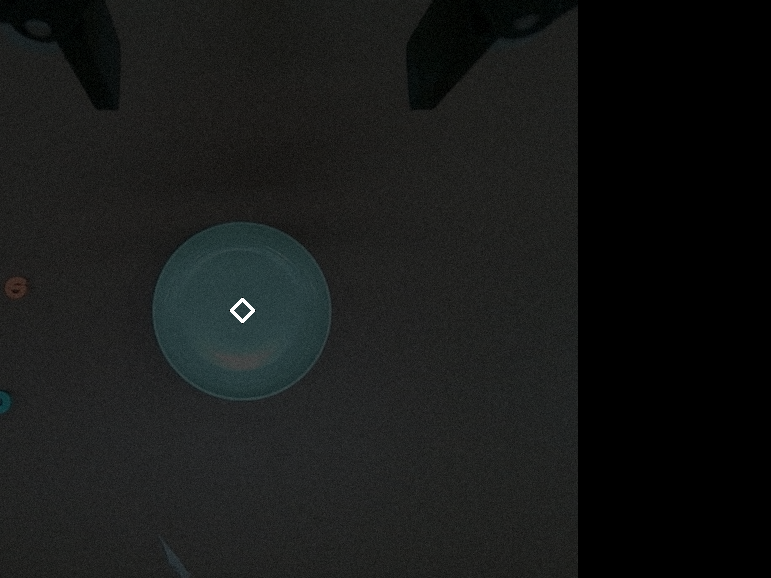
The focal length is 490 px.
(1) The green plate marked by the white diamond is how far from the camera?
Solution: Close to 55.7 centimeters.
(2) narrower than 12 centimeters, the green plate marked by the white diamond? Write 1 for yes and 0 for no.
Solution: 0
